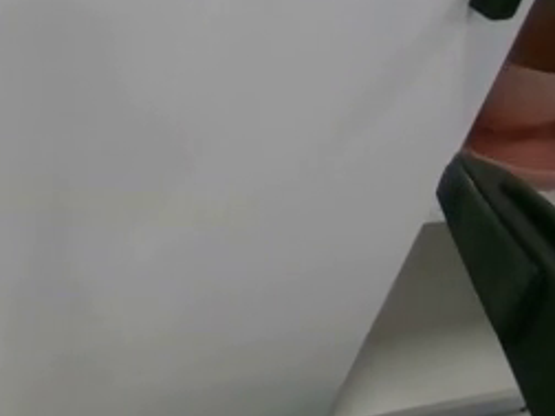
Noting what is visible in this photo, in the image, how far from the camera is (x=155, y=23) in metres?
0.322

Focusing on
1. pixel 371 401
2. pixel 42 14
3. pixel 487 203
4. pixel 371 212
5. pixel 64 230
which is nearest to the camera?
pixel 487 203

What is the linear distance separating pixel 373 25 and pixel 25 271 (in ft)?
0.734

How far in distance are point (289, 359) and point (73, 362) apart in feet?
0.575

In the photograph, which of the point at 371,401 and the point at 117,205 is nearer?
the point at 117,205

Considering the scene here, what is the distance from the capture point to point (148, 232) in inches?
16.08

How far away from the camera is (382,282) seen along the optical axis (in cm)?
54.1

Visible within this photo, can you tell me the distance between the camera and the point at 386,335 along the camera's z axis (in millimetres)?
810

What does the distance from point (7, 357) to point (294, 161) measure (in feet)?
0.701

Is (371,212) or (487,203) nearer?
(487,203)

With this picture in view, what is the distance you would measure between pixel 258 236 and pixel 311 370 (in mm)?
184

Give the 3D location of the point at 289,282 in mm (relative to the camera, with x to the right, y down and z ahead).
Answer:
(6, 50, 495)

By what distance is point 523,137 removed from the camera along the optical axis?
603 millimetres

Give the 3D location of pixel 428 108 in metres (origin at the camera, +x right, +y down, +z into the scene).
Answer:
(0.081, -0.055, 0.435)

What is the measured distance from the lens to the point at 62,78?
0.320 m

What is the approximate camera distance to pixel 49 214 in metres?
0.369

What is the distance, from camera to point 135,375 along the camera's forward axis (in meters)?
0.497

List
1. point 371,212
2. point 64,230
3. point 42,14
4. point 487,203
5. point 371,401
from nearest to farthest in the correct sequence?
point 487,203, point 42,14, point 64,230, point 371,212, point 371,401

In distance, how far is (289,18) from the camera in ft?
1.153

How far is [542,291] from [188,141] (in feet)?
0.931

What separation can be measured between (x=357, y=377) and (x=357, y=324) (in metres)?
0.208

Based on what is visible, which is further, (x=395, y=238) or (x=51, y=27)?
(x=395, y=238)

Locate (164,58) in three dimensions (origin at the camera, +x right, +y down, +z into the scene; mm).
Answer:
(-53, -69, 336)
